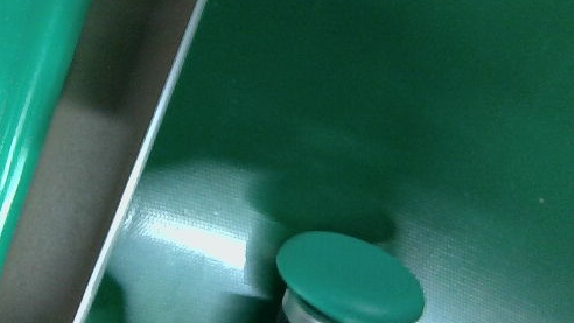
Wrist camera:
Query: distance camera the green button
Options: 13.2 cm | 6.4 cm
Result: 13.2 cm
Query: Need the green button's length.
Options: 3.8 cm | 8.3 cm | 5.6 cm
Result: 3.8 cm
